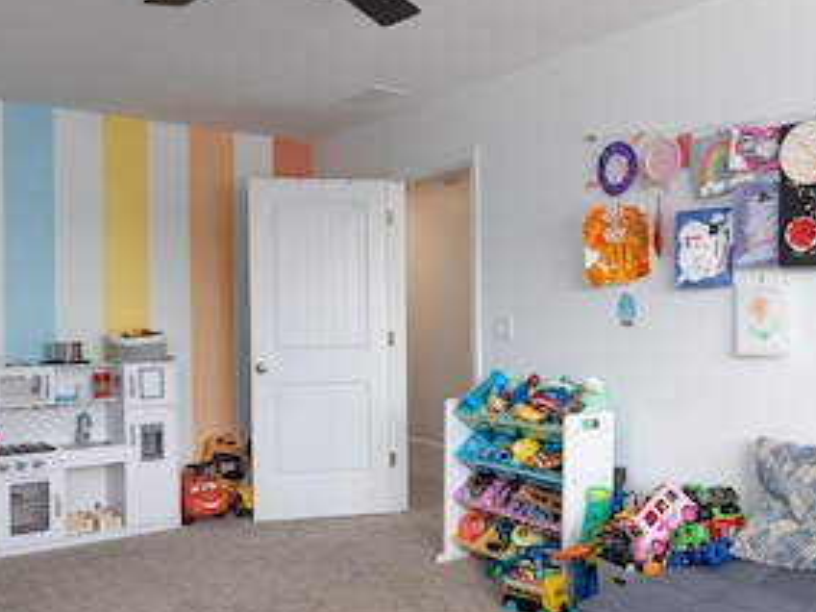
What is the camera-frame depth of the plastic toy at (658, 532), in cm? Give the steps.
Edge pixels: (689, 495), (630, 555)
Physical size across the view ~ 30.5 cm
Size in the image = sqrt((689 - 630)**2 + (555 - 495)**2) = 84 px
Focal length ~ 810 px
Distance from the camera = focal length * physical size / size in the image = 810 * 30.5 / 84 = 294.1 cm
